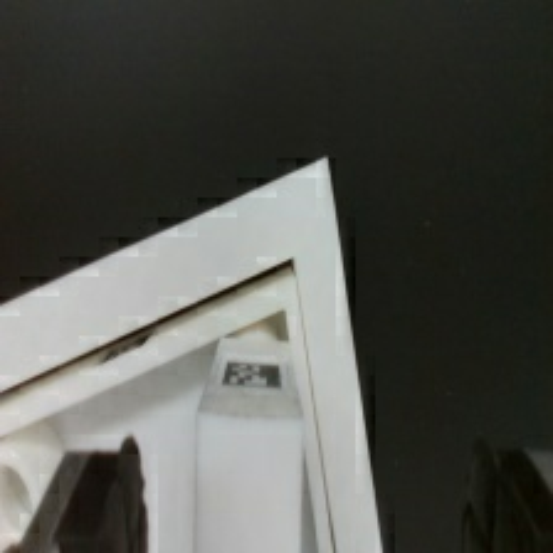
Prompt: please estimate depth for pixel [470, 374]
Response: 20.4 cm.

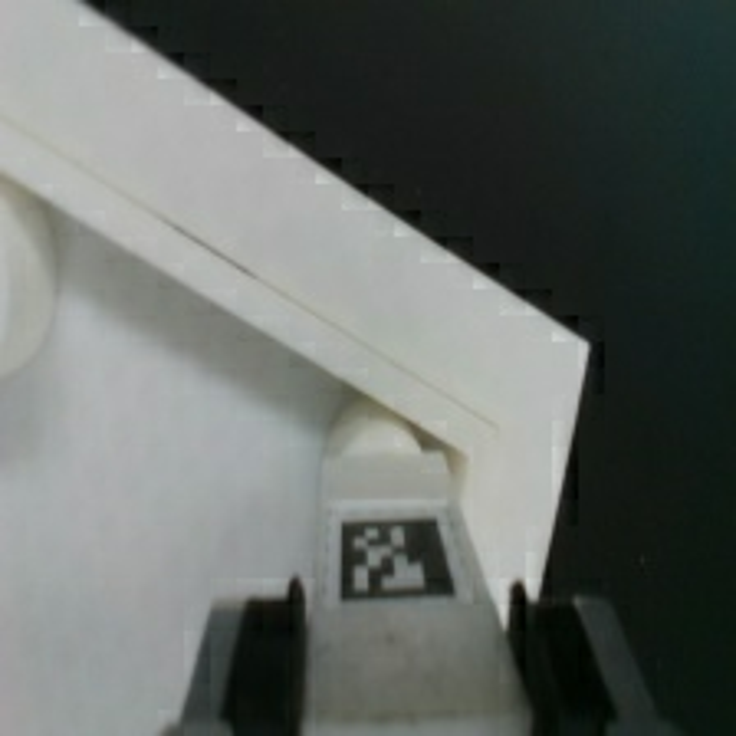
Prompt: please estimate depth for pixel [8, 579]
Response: 15.6 cm.

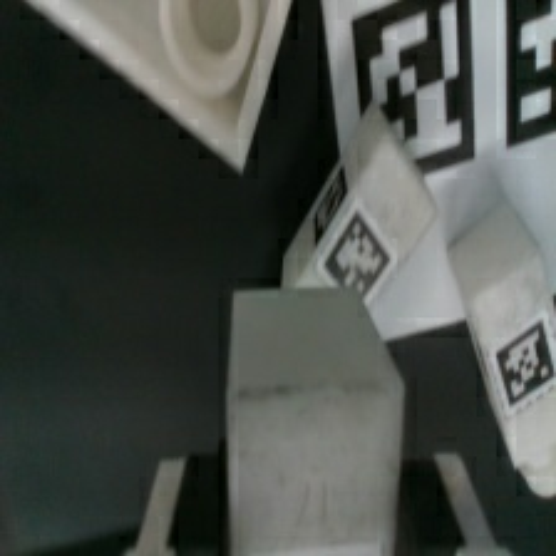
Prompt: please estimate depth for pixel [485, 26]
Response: 16.7 cm.

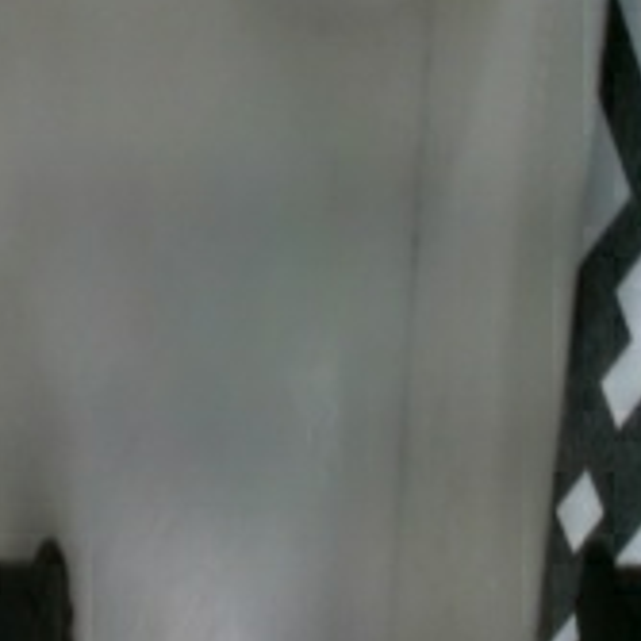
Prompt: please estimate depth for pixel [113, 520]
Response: 8.4 cm.

